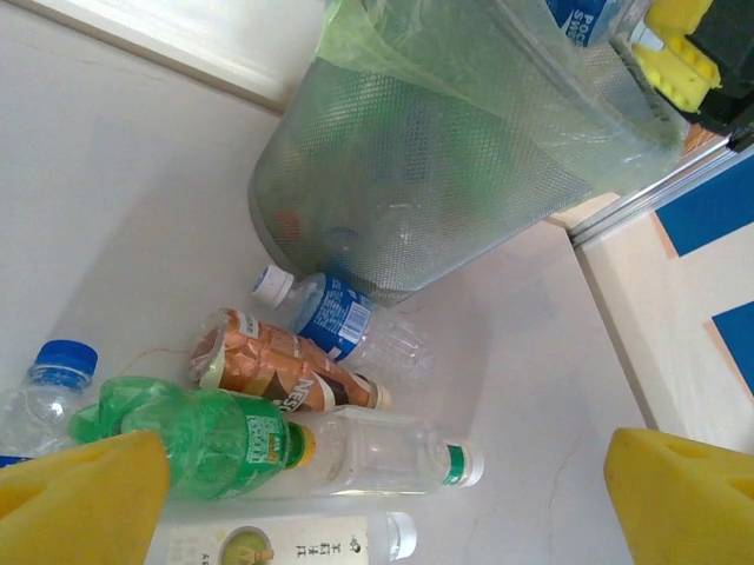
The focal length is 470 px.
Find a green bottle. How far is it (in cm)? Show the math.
Location: (229, 441)
Endpoints: (181, 497), (199, 390)
Span in pixels = sqrt((199 - 181)^2 + (497 - 390)^2) = 109 px
Physical span ≈ 5.5 cm
Depth = focal length * physical span / span in pixels = 470 * 5.5 / 109 = 23.7 cm
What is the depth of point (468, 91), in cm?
24.7
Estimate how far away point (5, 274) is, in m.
0.293
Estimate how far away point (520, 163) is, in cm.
28.0
